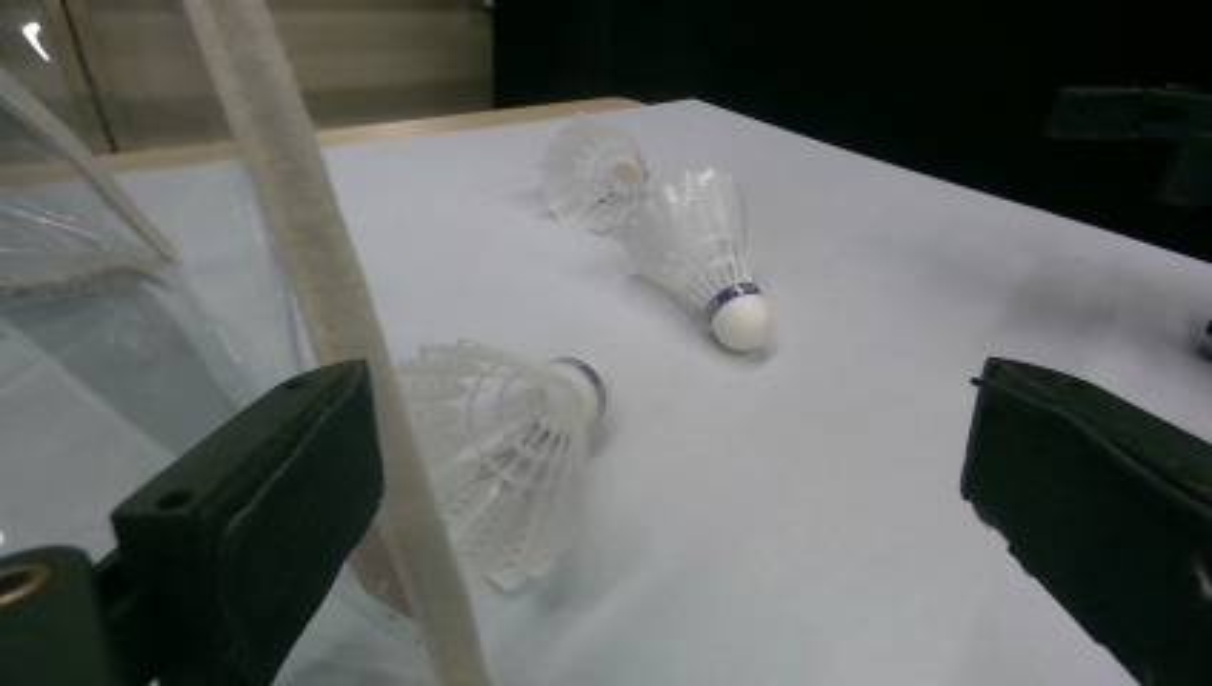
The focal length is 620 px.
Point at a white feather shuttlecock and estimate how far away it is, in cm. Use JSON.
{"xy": [684, 232], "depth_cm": 27.6}
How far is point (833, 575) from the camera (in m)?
0.179
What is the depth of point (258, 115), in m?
0.085
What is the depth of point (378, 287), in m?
0.278
